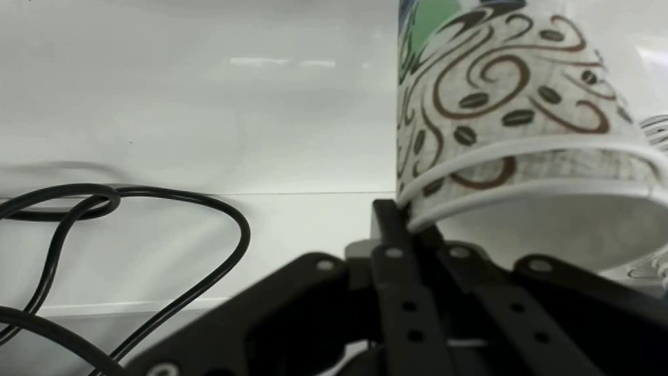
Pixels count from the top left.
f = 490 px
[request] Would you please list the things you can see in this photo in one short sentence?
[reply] I can see a patterned paper cup, a looped black cable, a black gripper and white surfaces.
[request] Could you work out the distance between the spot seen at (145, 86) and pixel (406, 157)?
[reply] about 23 centimetres
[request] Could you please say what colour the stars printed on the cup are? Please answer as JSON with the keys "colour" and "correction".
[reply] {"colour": null, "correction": "The cup has no stars visible on it; it is printed with brown swirls and coffee beans."}
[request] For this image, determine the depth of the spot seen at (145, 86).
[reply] about 32 centimetres
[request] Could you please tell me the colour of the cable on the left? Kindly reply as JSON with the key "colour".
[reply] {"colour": "black"}
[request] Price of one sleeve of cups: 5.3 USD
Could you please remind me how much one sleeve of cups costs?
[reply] It costs 5.3 USD.
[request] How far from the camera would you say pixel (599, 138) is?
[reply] about 13 centimetres
